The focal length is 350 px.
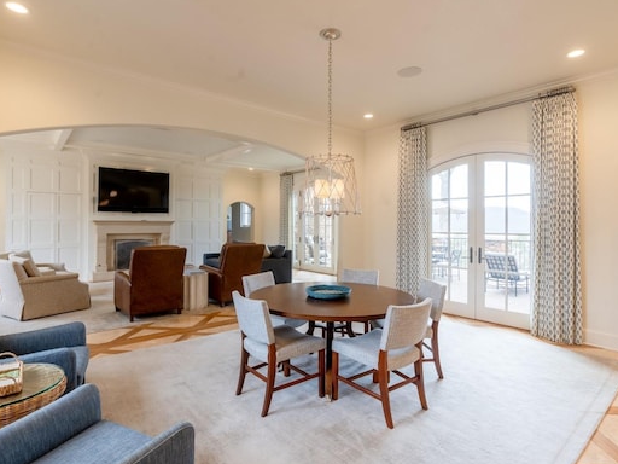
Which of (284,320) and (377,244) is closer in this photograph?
(284,320)

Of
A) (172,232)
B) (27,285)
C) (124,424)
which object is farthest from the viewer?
(172,232)

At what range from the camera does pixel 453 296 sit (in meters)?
5.23

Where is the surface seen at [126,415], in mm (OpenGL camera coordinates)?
(-1314, -1311, -2519)

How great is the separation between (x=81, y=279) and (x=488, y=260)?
810 cm

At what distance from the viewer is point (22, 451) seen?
4.38 ft

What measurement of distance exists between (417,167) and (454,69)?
5.91 ft

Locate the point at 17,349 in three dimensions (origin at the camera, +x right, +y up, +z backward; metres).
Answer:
(-1.95, -0.78, -2.32)

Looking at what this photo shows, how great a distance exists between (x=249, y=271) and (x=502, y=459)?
4365 millimetres

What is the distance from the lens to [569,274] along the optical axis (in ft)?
13.1

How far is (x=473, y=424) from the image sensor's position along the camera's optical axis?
2424mm

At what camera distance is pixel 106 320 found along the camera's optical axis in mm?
4800

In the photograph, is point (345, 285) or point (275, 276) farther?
point (275, 276)

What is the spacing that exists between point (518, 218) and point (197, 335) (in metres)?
4.31

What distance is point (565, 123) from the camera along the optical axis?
3.96 metres

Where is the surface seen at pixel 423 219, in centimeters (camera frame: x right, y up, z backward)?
(175, 20, -538)

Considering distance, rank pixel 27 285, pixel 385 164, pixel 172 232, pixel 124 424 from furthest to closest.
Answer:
pixel 172 232 → pixel 385 164 → pixel 27 285 → pixel 124 424

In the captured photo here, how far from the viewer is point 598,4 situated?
259 centimetres

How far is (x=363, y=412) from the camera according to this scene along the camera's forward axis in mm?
2561

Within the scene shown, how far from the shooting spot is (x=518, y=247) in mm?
4524

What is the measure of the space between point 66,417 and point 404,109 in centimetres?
500

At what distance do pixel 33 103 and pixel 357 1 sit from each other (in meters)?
3.12
